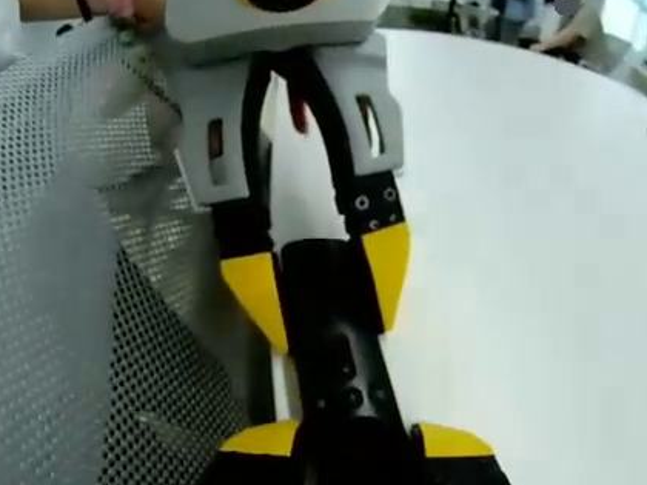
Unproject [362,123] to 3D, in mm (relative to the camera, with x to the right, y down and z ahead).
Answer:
(14, -46, 119)

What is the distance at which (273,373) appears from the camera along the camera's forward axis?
5.20 inches

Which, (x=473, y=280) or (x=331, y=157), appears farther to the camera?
(x=473, y=280)

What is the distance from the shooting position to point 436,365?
132 mm

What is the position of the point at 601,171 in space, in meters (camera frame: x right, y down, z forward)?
(0.279, -0.080, 0.237)

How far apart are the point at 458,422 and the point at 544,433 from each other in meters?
0.044

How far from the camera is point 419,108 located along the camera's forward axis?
0.301 metres

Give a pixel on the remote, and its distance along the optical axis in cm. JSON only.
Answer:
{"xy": [341, 377], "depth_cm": 11.3}

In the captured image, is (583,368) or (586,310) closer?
(583,368)

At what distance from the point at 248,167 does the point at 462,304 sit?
0.120 m

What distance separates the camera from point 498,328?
0.141 meters

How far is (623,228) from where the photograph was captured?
18.3 centimetres

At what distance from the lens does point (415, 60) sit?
0.423 m

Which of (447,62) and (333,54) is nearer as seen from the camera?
(333,54)

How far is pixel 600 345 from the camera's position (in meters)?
0.125

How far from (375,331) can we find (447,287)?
0.053 meters

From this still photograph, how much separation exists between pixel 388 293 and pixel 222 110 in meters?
0.096

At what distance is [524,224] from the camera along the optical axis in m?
0.188
